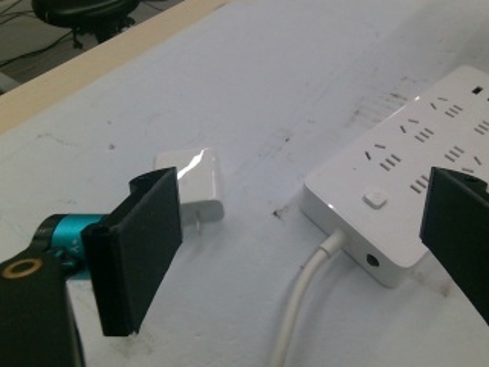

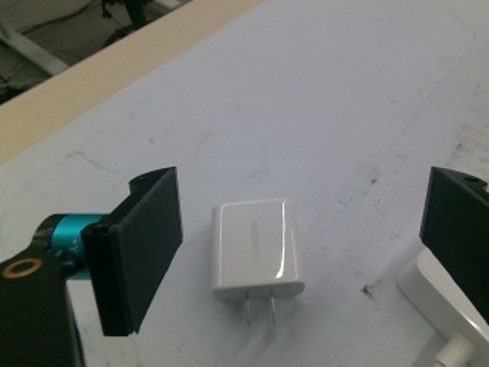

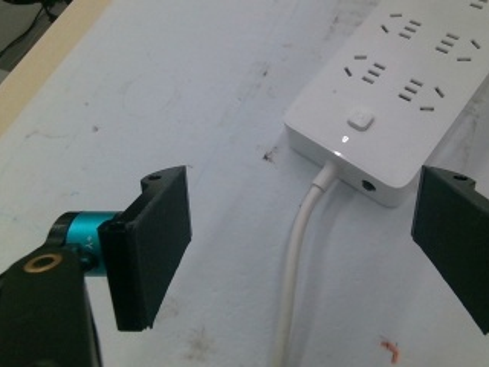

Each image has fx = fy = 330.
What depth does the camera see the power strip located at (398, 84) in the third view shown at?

19.3 centimeters

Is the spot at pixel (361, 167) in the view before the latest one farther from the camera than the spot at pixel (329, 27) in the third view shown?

no

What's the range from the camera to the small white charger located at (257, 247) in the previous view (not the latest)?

17.1 centimeters

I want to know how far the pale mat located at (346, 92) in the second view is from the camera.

26.9 centimeters

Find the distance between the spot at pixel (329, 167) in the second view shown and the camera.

22.8 centimeters

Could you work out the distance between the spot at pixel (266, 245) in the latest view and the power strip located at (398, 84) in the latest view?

12.7 centimeters

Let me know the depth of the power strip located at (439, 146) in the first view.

23.1 centimeters

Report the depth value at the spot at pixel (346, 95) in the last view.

20.0 centimeters

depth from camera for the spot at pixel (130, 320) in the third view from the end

7.5 centimeters

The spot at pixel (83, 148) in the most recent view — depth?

28.4 centimeters

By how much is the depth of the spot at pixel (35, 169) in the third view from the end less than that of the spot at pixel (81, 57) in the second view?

106.0 centimeters

